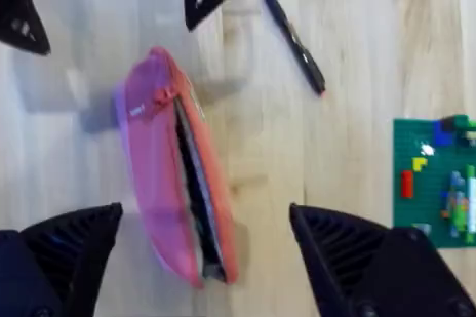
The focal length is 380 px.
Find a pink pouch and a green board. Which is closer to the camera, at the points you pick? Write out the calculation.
Pink pouch: at (181, 189), depth ≈ 31.8 cm
Green board: at (418, 210), depth ≈ 46.0 cm
Comparison: 31.8 < 46.0
Answer: pink pouch
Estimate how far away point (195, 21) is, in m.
0.255
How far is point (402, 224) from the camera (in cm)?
45.6
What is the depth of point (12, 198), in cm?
36.4
